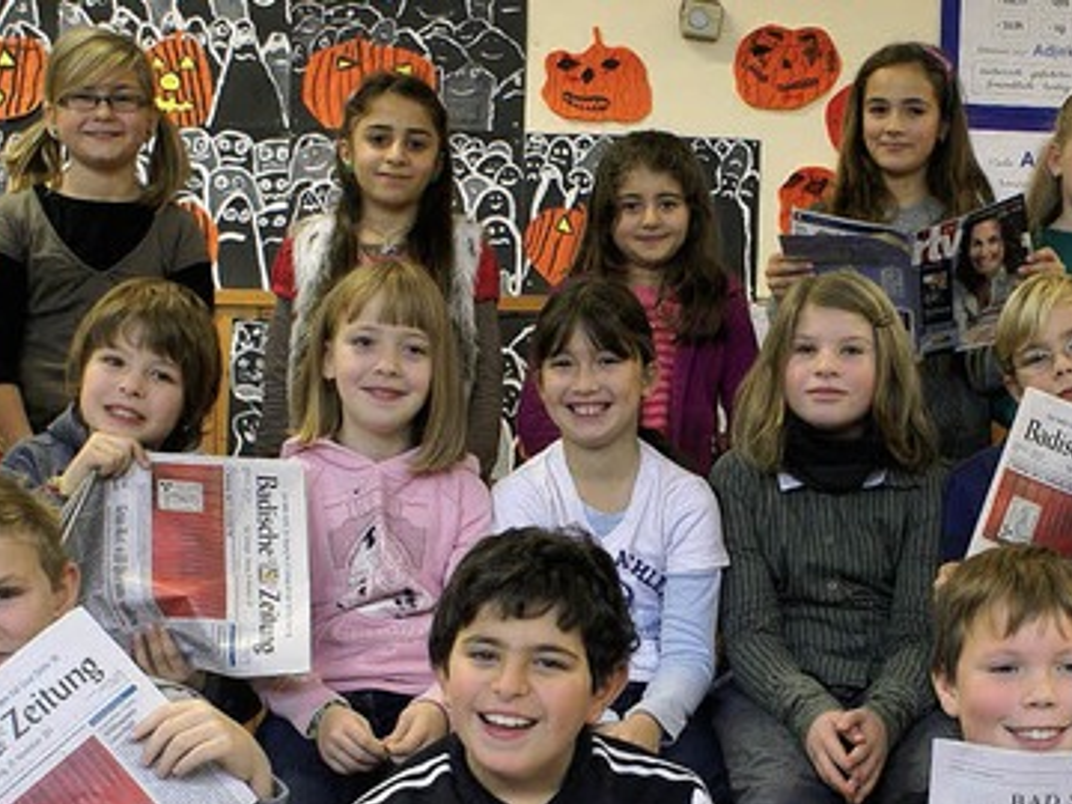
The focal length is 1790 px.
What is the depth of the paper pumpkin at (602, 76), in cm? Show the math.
Edges: (539, 88), (652, 87)
True size ≈ 28.4 cm
Size in the image = √((652 - 539)² + (88 - 87)²) = 113 px
Distance = focal length · true size / size in the image = 1790 · 28.4 / 113 = 449.9 cm
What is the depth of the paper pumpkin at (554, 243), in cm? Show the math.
Edges: (551, 206), (551, 287)
True size ≈ 20.2 cm
Size in the image = 287 - 206 = 81 px
Distance = focal length · true size / size in the image = 1790 · 20.2 / 81 = 446.4 cm
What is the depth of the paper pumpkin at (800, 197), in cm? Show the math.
Edges: (830, 169), (779, 231)
True size ≈ 20.5 cm
Size in the image = √((830 - 779)² + (231 - 169)²) = 80 px
Distance = focal length · true size / size in the image = 1790 · 20.5 / 80 = 458.7 cm
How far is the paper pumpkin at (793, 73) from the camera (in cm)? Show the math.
Edges: (732, 68), (841, 68)
True size ≈ 27.9 cm
Size in the image = 841 - 732 = 109 px
Distance = focal length · true size / size in the image = 1790 · 27.9 / 109 = 458.2 cm
